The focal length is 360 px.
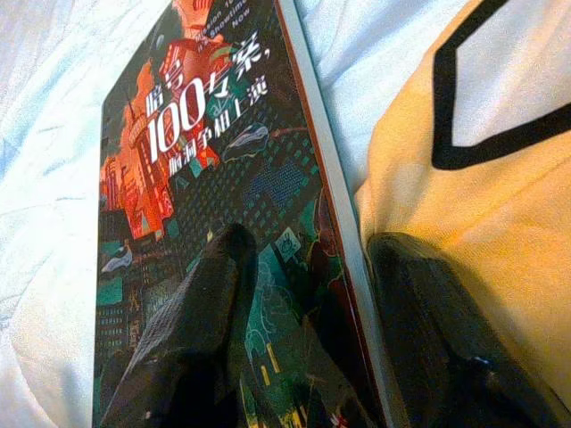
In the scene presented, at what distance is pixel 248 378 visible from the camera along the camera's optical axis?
4.72 inches

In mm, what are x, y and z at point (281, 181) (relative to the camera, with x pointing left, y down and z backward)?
(1, -10, -118)

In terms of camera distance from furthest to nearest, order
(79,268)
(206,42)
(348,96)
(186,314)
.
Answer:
(79,268) → (206,42) → (348,96) → (186,314)

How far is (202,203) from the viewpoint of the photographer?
5.87 inches

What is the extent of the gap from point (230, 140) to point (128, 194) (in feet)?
0.24

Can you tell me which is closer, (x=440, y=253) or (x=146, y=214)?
(x=440, y=253)

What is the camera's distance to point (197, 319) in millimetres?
63

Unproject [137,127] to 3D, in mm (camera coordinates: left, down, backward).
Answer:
(77, -44, -189)

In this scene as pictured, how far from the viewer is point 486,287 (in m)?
0.08

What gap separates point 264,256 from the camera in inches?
4.71

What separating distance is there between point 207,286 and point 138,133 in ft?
0.47

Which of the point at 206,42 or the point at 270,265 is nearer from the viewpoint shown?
the point at 270,265

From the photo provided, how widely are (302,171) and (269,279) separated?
1.42 inches

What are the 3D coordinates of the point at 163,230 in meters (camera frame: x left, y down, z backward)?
(0.052, 0.008, -0.155)

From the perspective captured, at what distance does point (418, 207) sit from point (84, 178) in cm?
22.2

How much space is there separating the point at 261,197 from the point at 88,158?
17.3 cm

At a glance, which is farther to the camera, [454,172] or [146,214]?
[146,214]

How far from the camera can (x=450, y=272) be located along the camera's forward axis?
78 millimetres

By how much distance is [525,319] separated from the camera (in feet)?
0.24

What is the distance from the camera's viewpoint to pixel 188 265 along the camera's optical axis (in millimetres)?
144

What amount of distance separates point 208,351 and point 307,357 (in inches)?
2.00

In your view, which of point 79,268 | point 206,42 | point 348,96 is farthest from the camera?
point 79,268

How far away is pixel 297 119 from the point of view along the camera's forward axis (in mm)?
114
